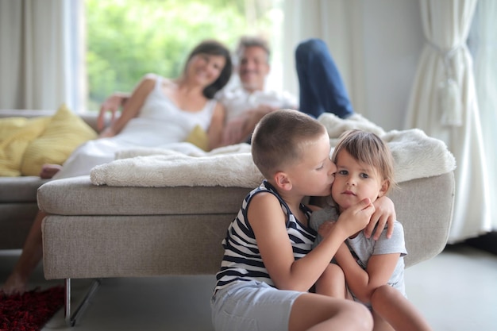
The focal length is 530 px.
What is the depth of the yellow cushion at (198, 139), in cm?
270.5
